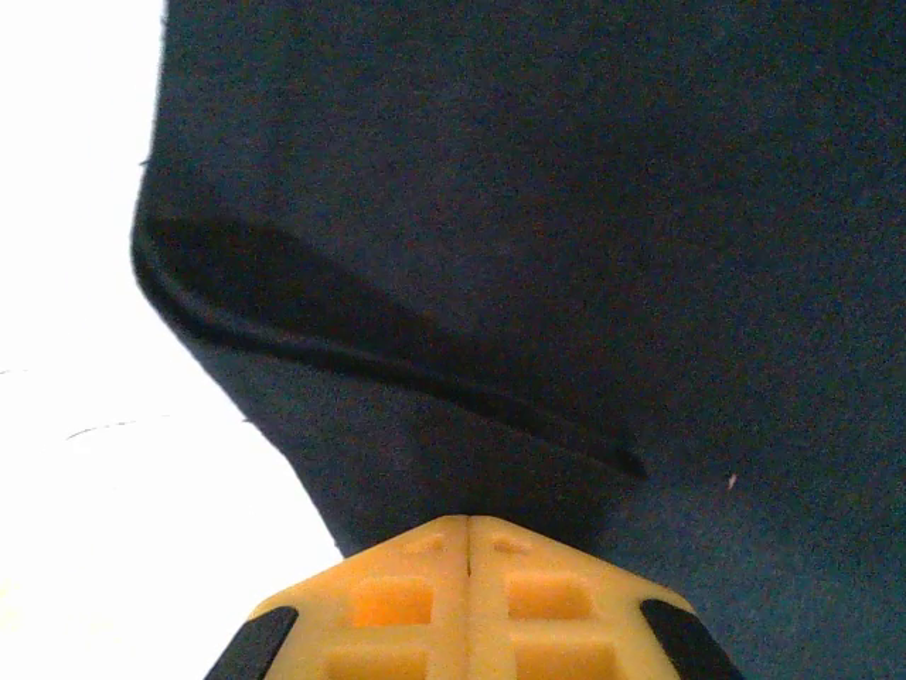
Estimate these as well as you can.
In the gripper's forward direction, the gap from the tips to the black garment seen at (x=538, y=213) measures 1.6 cm.
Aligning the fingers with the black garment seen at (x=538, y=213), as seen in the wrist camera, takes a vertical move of 5.2 cm up.
